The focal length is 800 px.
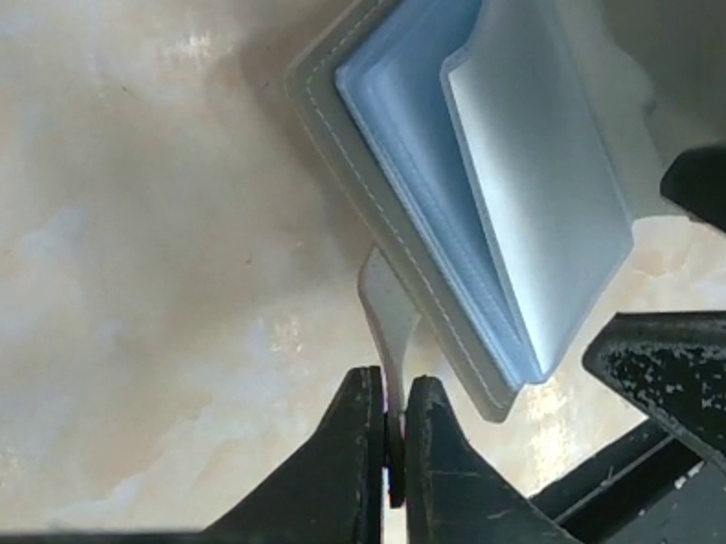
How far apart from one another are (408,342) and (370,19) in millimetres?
79

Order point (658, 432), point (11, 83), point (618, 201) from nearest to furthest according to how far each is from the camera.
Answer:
1. point (11, 83)
2. point (618, 201)
3. point (658, 432)

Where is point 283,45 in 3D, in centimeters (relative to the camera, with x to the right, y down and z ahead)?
(-1.6, -4.7, 16.8)

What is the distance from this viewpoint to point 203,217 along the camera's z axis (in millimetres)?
167

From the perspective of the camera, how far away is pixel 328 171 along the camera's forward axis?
18.1 centimetres

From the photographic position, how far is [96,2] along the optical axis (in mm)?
147

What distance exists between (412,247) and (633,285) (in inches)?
4.29

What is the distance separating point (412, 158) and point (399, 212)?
0.040 ft

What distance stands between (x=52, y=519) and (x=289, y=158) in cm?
9.0

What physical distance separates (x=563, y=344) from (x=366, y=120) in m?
0.080

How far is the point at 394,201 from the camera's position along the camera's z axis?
166mm

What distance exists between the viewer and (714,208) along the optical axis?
0.171m

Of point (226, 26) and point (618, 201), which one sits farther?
point (618, 201)

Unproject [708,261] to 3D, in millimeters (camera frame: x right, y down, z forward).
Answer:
(120, -3, 270)

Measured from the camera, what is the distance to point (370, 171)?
16.3cm

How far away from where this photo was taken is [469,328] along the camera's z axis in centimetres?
18.0

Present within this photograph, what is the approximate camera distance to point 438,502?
85 millimetres

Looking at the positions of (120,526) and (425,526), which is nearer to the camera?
(425,526)

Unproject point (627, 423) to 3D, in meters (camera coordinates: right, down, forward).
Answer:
(0.090, 0.051, 0.264)

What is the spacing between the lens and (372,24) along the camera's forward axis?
160 mm

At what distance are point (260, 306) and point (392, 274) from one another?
0.034 meters

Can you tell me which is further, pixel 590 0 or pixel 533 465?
pixel 533 465

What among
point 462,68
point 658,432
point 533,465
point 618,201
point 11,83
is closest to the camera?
point 11,83
